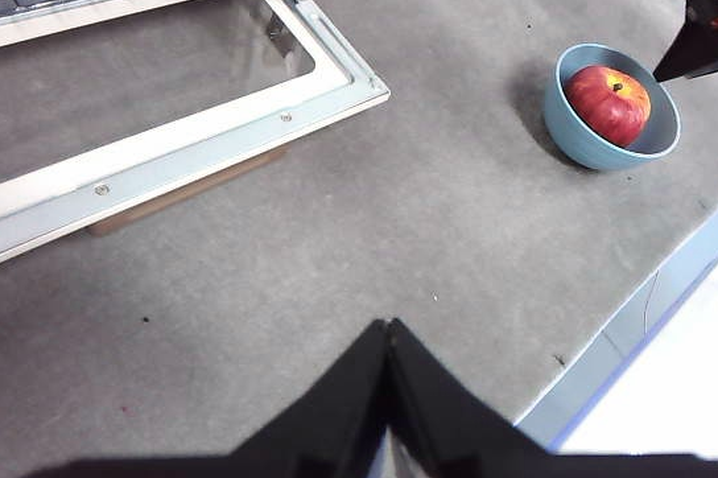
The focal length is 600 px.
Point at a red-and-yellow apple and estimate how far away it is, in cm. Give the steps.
Pixel: (609, 102)
Edges: (577, 71), (642, 129)
Apparent size = √((642 - 577)² + (129 - 71)²) = 87 px
Physical size ≈ 7.4 cm
Depth = focal length × physical size / apparent size = 600 × 7.4 / 87 = 51.0 cm
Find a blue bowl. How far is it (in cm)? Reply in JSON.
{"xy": [574, 136], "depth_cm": 49.3}
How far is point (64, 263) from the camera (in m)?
0.342
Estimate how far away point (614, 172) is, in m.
0.539
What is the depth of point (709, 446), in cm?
42.4
